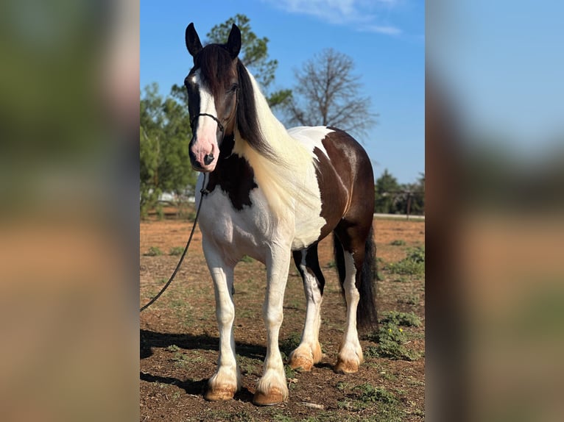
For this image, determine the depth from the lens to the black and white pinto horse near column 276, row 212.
11.7 feet.
